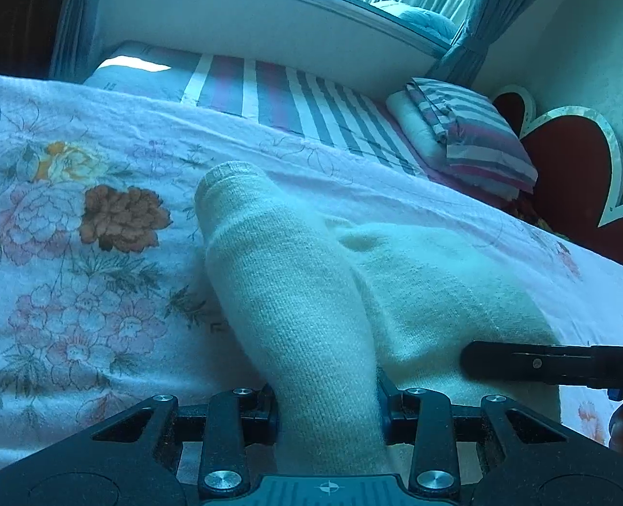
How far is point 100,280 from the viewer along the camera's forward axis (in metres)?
0.166

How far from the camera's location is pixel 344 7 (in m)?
1.459

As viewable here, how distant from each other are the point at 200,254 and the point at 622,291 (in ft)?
2.594

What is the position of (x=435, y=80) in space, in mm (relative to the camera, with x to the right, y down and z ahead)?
(648, -949, 1720)

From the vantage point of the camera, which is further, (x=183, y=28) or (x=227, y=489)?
(x=183, y=28)

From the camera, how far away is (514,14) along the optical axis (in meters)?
1.415

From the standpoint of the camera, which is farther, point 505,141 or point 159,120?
point 505,141

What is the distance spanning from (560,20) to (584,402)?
2.241 metres

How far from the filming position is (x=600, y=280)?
519 mm

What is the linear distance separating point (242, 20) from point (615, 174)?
1775 mm

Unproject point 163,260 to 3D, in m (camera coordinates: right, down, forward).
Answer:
(-0.083, 0.003, 0.192)

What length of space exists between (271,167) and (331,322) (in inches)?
8.04

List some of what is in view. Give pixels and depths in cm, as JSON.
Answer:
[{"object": "floral bedspread", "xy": [63, 254], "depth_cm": 16.4}, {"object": "striped pillow", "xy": [469, 137], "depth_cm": 125.8}, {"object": "red heart-shaped headboard", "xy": [586, 195], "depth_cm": 124.3}, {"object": "folded cream knit garment", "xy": [309, 302], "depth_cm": 13.1}, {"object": "striped sheet", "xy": [291, 98], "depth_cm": 132.8}]

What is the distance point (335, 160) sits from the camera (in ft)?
1.181

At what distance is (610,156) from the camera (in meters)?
1.122

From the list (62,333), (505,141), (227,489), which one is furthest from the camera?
(505,141)

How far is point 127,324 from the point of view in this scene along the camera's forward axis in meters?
0.157

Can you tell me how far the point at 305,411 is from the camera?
10.5cm
